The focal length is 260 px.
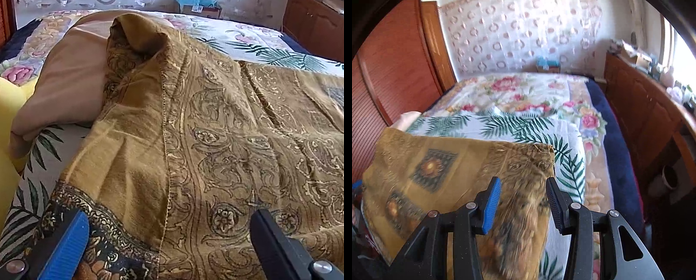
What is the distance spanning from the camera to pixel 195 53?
25.1 cm

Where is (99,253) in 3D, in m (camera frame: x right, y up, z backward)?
(-0.031, -0.047, -0.102)

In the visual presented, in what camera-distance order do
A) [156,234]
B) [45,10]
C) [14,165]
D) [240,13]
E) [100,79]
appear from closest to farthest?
1. [156,234]
2. [100,79]
3. [14,165]
4. [45,10]
5. [240,13]

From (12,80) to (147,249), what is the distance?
0.678 meters

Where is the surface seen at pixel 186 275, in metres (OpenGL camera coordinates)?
(0.007, -0.061, -0.109)

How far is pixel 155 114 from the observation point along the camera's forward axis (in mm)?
189

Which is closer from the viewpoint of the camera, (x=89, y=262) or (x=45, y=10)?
(x=89, y=262)

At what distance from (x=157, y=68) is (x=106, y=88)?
48mm

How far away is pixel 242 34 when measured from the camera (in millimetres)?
1273

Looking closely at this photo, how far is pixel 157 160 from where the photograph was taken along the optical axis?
157 mm

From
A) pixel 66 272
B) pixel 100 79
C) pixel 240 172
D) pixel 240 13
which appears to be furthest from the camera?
pixel 240 13

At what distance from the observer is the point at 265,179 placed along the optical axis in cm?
17.0

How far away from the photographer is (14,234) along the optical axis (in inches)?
5.64

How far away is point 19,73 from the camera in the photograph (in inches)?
25.21

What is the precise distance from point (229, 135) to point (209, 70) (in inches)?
2.91

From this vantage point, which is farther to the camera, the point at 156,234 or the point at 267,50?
the point at 267,50

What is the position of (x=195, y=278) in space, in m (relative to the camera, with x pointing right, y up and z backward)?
(0.011, -0.062, -0.108)

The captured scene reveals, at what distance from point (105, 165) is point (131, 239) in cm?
4.2

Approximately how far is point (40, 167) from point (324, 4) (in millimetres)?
2155

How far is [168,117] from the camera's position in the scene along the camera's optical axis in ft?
0.627

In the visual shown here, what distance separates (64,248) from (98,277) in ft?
0.079

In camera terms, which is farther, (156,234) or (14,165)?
(14,165)

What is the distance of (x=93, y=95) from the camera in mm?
219
